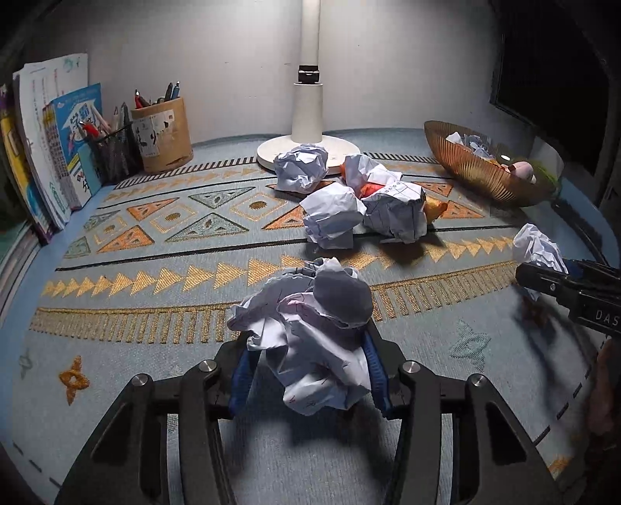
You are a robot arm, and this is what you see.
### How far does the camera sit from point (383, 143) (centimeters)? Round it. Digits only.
42

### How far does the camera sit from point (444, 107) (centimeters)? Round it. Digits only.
39

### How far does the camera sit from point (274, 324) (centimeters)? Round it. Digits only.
10

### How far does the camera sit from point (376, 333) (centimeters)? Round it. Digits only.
10

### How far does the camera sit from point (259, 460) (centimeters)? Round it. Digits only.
9

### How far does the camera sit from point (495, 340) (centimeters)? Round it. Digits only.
14

